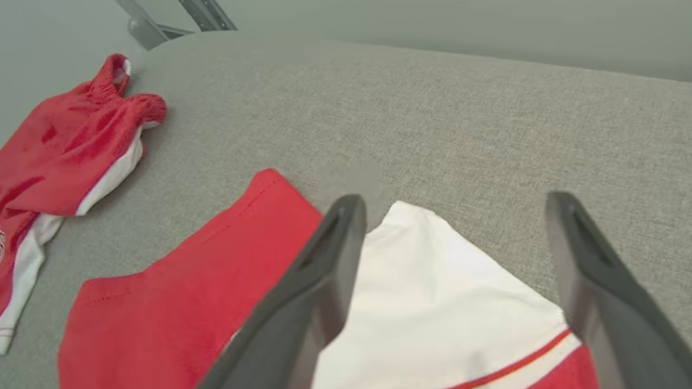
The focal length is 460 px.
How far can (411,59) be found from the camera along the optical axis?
387mm

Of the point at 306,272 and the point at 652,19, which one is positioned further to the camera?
the point at 652,19

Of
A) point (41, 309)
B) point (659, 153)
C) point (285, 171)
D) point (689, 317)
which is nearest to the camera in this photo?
point (689, 317)

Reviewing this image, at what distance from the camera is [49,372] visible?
338mm

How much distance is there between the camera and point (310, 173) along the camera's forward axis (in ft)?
1.10

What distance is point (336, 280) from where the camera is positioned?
89 mm

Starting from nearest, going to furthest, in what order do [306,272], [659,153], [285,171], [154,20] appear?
1. [306,272]
2. [659,153]
3. [285,171]
4. [154,20]

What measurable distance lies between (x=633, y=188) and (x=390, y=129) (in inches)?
6.65

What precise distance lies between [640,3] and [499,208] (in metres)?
0.41

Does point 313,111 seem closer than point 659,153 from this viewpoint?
No

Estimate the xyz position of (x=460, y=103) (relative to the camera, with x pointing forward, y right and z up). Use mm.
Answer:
(325, 84, 67)

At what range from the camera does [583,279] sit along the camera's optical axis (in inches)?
3.08

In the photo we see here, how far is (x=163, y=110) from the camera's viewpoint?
1.457ft

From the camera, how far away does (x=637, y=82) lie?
0.29 meters

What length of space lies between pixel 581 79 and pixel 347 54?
0.21 metres

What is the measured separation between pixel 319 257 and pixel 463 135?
0.758 ft

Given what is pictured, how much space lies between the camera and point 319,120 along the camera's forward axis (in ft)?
1.21

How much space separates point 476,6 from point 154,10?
0.70 m

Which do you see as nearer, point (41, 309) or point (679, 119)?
point (679, 119)

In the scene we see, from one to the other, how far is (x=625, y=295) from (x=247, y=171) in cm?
31.7

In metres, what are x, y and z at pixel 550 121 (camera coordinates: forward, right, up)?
(0.283, 0.135, 0.048)

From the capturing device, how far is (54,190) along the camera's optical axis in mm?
408

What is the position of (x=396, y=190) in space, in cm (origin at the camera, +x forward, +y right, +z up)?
(29.5, 3.3, 0.2)
